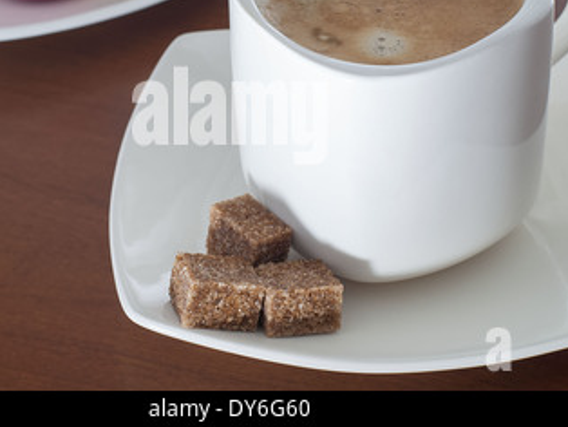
What depth would a depth sensor at the camera report for the brown sugar cube seen at x=216, y=292? Report lengths in cm. 40.7
I want the one farther from the camera, the point at x=89, y=51 or the white coffee cup seen at x=409, y=116. point at x=89, y=51
is the camera less than 70 cm away from the point at x=37, y=239
Write 1 for yes and 0 for no. 1
Say how far the brown sugar cube seen at x=216, y=292 is from the white coffee cup seen at x=409, y=116. Report lengths in cm. 6.1
How far from the point at x=89, y=51 is the point at x=37, y=239? Report lengths in cm. 9.1
Estimate depth: the point at x=384, y=234. Report lengths in cm. 41.6
